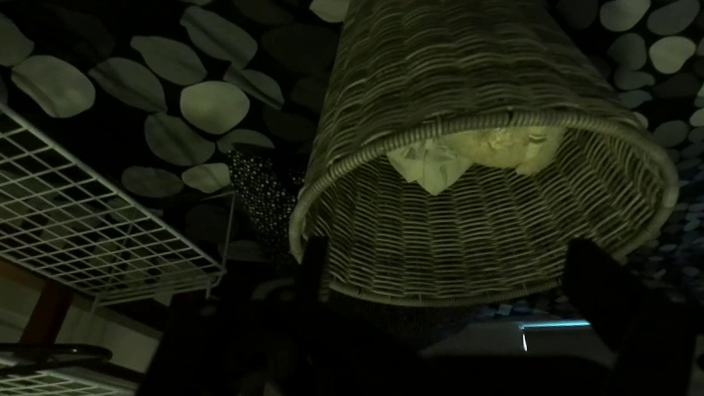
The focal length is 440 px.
Depth estimate for the point at (590, 355), please.
~1.238m

Which sits in front relative to the camera, the point at (420, 313) or the point at (223, 135)?
The point at (223, 135)

How far away from the viewer does the point at (389, 285) sit?
~0.446m

what is distance of the point at (34, 339) to the camera
~0.826m

Let me know the depth of the point at (534, 157).
~0.355m

The point at (285, 242) is how far from the camera?
~0.660m

Find the real distance, not the image one, between the point at (534, 157) and the point at (389, 285).
~0.188m

